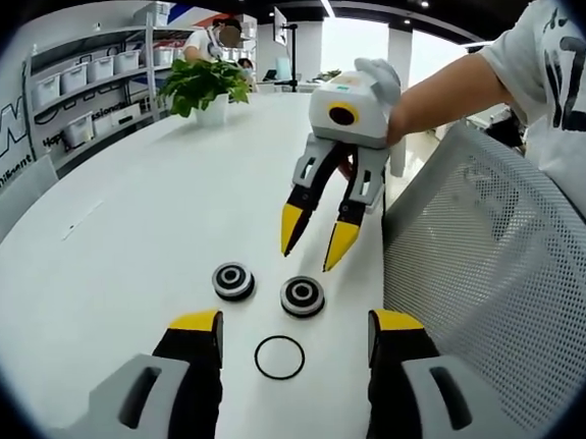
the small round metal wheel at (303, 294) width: 40 mm
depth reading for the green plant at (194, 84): 588 mm
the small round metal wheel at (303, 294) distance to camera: 194 mm
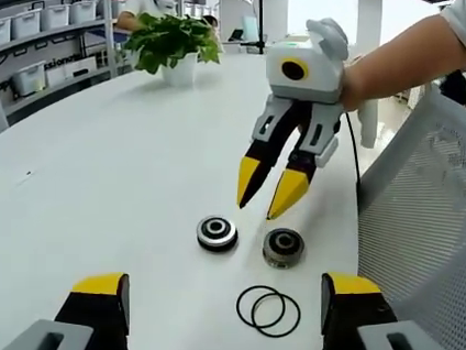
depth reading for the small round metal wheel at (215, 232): 232 mm
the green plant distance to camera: 695 mm
